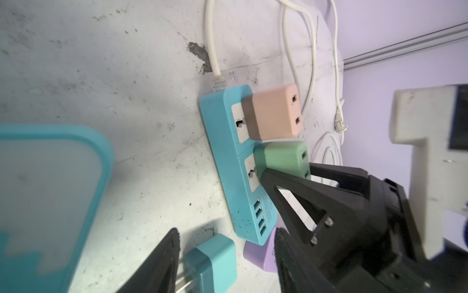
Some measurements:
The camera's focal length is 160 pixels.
Ignoring sideways offset, the blue power strip at <223, 157> is ahead of the fingertips along the gripper's pointing direction by 3.0in.
To line up with the green plug at <281, 157>, the gripper must shift right.
Centering the tool tip on the blue power strip at <223, 157> calls for a sideways translation of 0.2in to the left.
To be level with the green plug at <281, 157>, the gripper must still advance 2.6in.
